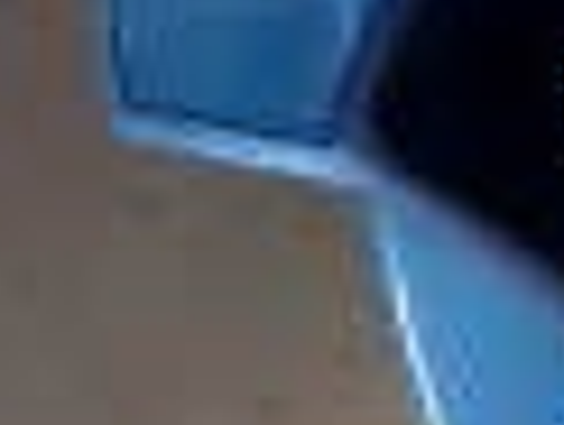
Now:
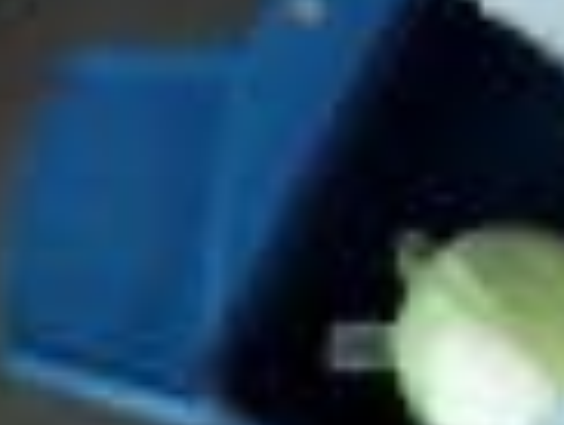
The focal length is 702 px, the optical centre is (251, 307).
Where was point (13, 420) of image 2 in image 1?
[150, 186]
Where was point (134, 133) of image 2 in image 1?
out of view
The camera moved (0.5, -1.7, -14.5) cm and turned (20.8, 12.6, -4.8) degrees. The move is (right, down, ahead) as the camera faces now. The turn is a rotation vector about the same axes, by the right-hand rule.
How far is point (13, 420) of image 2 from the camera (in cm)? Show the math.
In image 1: (150, 186)
Lens distortion: too large to triangulate
Estimated depth ≈ 147.4 cm
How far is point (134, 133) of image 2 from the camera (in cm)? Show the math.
In image 1: out of view, so can't triangulate
Estimated depth ≈ 87.7 cm
